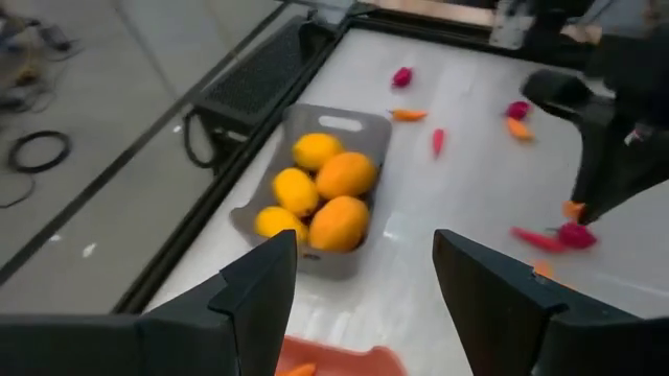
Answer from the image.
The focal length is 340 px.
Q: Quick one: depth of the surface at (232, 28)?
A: 2.457 m.
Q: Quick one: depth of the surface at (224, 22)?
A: 2.517 m.
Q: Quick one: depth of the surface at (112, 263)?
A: 1.326 m.
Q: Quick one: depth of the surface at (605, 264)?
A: 0.379 m.
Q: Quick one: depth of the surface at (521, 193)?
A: 0.441 m.
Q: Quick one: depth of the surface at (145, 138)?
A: 1.772 m.
